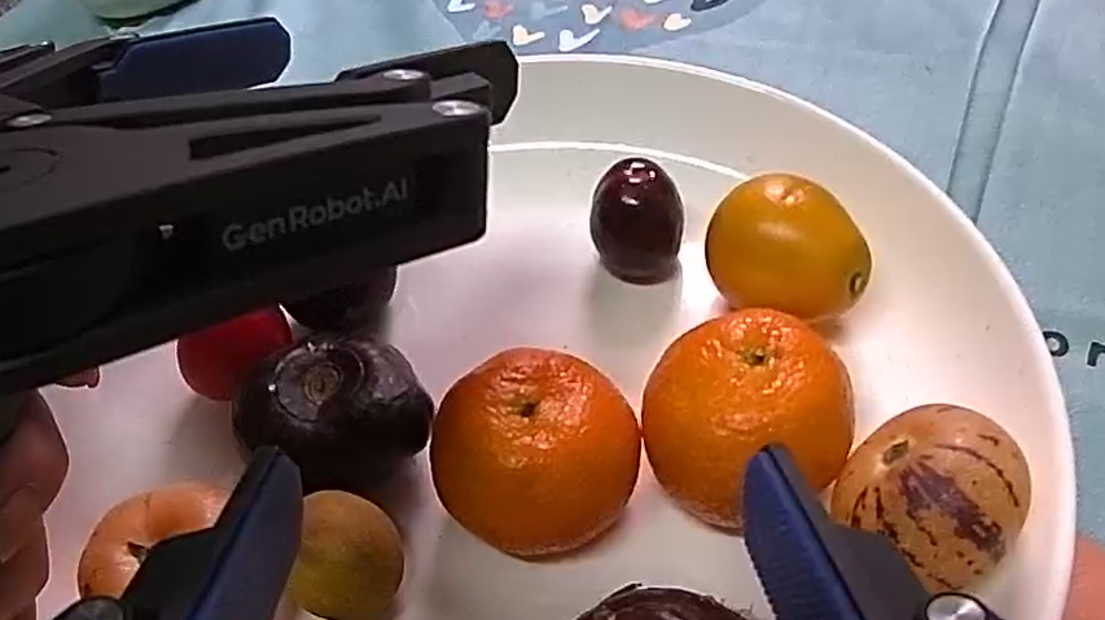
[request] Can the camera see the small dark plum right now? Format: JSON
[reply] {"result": true}
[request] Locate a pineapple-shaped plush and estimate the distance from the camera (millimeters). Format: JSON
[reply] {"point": null, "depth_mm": null}
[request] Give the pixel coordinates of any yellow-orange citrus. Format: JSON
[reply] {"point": [788, 246]}
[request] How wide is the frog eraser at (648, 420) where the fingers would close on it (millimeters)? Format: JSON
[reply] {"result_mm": null}
